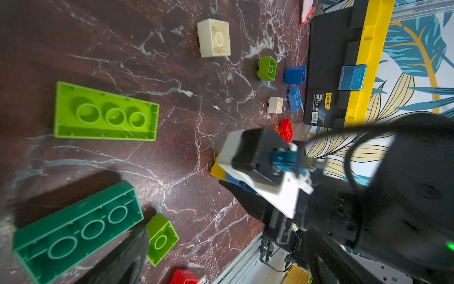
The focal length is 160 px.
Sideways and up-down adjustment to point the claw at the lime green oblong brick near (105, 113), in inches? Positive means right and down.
[-3.5, -2.1]
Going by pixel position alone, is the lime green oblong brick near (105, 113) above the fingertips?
yes
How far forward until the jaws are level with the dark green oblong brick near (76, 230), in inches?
0.3
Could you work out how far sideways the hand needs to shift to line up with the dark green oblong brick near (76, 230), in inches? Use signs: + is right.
-4.1
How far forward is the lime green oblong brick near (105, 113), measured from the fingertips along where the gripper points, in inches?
2.0
